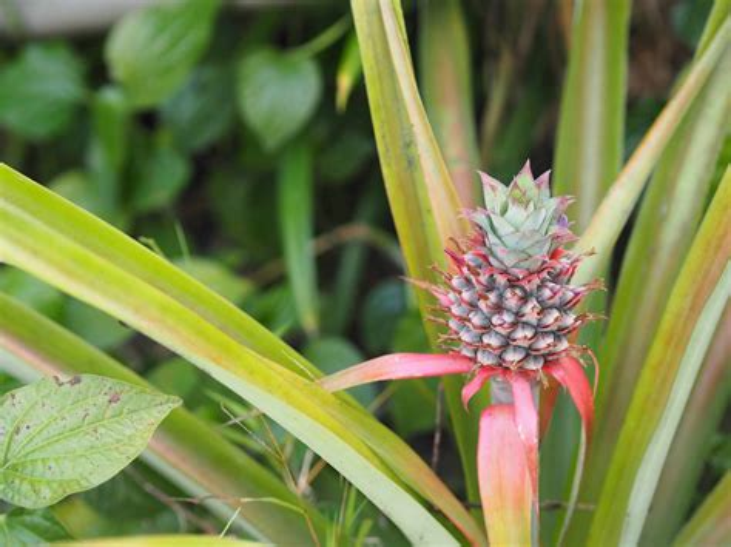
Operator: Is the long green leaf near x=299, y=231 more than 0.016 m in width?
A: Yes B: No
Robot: A
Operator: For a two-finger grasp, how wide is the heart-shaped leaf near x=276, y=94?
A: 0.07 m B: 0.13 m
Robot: A
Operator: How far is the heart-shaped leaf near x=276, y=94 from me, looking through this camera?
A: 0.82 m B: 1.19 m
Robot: B
